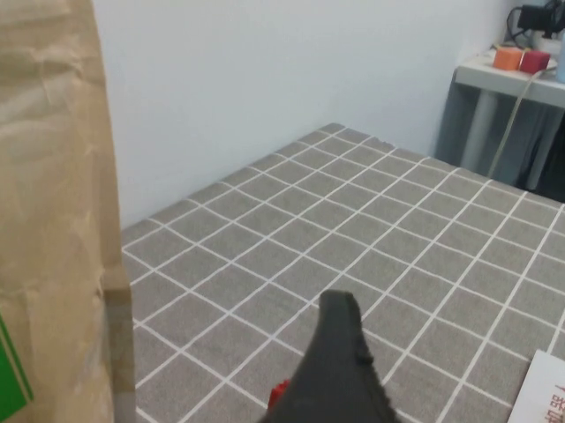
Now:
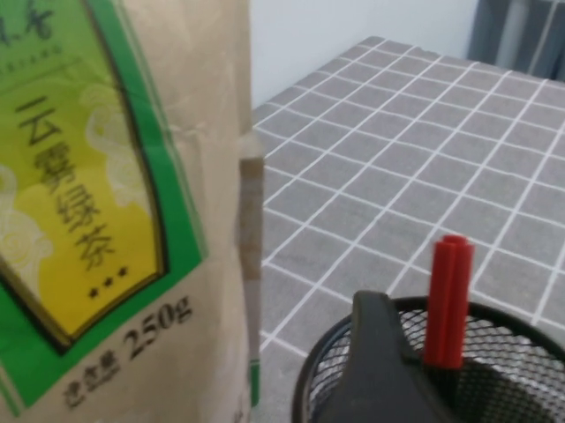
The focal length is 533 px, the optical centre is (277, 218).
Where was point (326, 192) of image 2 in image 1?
[256, 280]
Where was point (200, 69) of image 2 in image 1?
[36, 233]
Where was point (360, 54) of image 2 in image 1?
[321, 137]
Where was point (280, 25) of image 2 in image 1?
[238, 110]
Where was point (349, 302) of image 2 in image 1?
[256, 403]
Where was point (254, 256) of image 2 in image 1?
[126, 372]
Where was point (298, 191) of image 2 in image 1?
[230, 277]
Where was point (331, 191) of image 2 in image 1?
[262, 280]
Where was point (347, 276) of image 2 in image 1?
[257, 372]
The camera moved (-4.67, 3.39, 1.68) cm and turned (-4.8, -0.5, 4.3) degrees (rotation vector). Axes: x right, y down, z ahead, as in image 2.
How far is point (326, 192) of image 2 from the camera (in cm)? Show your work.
Match in image 1: (256, 280)
Lens distortion: small
Corrected for the turn = (256, 280) rotated by (4.8, 0.5, -4.3) degrees = (264, 236)
Shift in x = 264 - 326 = -62 px
Pixels from centre = 264 - 277 = -13 px
Depth = (focal length * move right - pixels from centre * move ahead) / shift = (533 * (-4.67) - (-13) * 1.68) / (-62) = (-2489.11 - (-21.84)) / (-62) = -2467.27 / (-62) = 39.8 cm
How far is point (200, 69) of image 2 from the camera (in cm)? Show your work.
Match in image 1: (36, 233)
Lens distortion: small
Corrected for the turn = (36, 233) rotated by (4.8, 0.5, -4.3) degrees = (42, 206)
Shift in x = 42 - 200 = -158 px
Pixels from centre = 42 - 277 = -235 px
Depth = (focal length * move right - pixels from centre * move ahead) / shift = (533 * (-4.67) - (-235) * 1.68) / (-158) = (-2489.11 - (-394.8)) / (-158) = -2094.31 / (-158) = 13.3 cm
